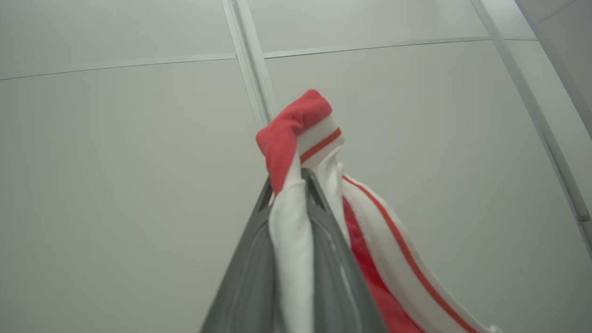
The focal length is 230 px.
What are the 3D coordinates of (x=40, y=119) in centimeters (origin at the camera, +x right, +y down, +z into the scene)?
(-49.7, -9.1, 42.1)

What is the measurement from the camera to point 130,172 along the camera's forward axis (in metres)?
0.451

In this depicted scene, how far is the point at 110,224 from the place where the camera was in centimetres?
41.9

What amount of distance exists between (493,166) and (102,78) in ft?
3.497

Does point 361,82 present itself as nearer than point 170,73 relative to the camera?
No

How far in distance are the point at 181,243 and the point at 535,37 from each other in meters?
1.414

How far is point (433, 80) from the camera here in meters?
0.708

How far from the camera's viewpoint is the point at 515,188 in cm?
70.5

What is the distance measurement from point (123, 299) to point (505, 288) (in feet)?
3.105

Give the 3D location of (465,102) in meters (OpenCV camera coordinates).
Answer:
(0.544, -0.204, 0.716)

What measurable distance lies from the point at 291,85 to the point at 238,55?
0.522ft

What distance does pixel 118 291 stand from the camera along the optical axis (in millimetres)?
398

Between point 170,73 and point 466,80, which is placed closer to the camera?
point 170,73

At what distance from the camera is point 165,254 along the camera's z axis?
17.13 inches

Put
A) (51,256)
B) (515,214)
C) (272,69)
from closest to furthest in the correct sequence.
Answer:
(51,256) → (272,69) → (515,214)

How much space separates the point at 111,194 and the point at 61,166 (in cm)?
10.6

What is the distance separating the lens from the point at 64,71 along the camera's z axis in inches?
17.92

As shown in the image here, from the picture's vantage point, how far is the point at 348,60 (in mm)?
658

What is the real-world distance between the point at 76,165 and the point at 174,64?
292 millimetres

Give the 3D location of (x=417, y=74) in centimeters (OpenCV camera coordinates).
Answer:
(38.0, -28.8, 70.1)

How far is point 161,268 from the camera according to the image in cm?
42.7

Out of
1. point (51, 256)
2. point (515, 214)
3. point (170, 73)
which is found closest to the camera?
point (51, 256)

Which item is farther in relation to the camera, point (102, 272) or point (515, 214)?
point (515, 214)
